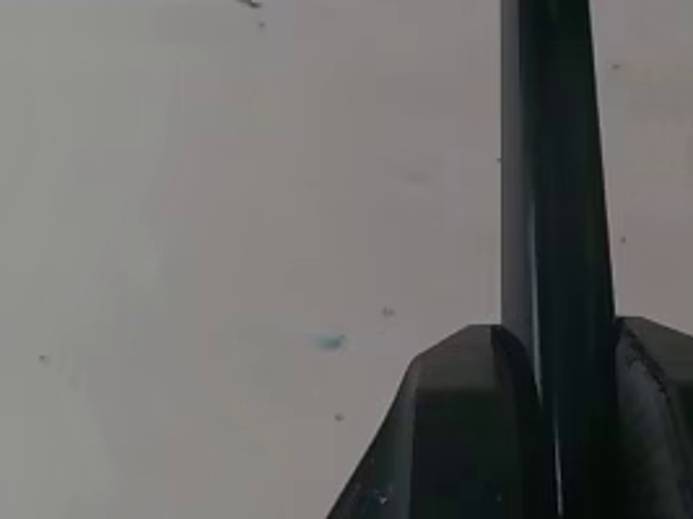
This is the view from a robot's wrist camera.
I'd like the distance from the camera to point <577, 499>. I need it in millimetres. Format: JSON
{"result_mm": 80}
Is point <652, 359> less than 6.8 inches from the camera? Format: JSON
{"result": true}
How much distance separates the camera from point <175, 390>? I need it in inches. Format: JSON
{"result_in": 6.5}
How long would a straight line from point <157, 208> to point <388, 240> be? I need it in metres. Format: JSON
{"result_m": 0.042}
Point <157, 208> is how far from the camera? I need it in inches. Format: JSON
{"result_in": 7.4}
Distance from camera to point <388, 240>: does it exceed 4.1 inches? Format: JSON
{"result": true}
